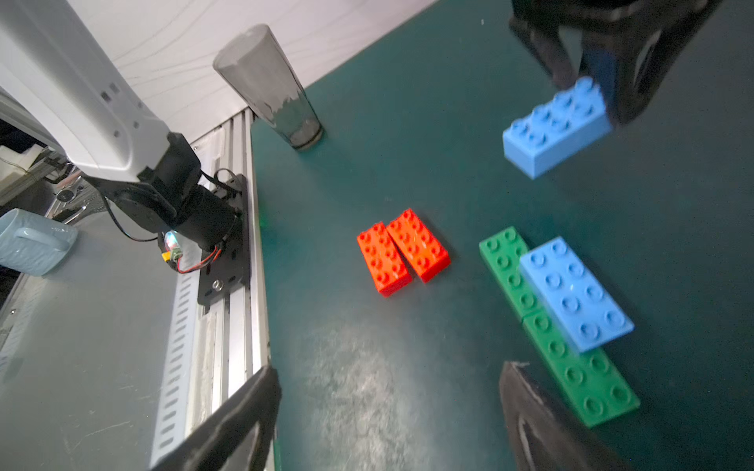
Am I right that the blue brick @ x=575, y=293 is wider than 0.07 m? no
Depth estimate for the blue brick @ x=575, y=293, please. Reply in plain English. The distance between the lens and the blue brick @ x=575, y=293 is 0.174 m.
